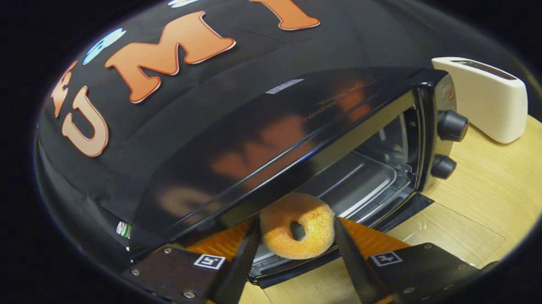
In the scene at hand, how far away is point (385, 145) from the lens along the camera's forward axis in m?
0.148

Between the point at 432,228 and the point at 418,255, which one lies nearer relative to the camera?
the point at 418,255

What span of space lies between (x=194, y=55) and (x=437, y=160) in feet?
1.678

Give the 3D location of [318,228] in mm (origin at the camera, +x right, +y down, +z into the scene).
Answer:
(33, 65, 118)

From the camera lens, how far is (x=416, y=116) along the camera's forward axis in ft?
0.305

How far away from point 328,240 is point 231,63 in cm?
46.2

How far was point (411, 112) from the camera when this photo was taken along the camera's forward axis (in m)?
0.094

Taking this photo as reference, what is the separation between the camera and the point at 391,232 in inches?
6.06

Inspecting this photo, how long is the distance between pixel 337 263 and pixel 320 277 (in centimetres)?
3.1

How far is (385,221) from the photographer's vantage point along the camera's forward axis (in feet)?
0.503

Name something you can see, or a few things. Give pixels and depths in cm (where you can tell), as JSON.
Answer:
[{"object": "sugar-dusted golden ring doughnut", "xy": [297, 225]}, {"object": "pale wooden tabletop", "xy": [489, 187]}, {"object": "metal tray", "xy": [363, 181], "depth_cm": 17.4}, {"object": "glossy black toaster oven", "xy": [280, 132]}]

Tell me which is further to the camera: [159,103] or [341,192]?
[159,103]

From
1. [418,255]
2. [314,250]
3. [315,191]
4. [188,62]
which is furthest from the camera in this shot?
[188,62]

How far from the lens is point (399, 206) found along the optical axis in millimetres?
153

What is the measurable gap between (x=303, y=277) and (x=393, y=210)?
144 millimetres

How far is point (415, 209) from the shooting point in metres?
0.141

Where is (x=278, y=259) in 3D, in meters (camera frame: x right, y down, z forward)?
(0.004, 0.133, 0.163)

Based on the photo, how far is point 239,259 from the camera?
3.21 inches
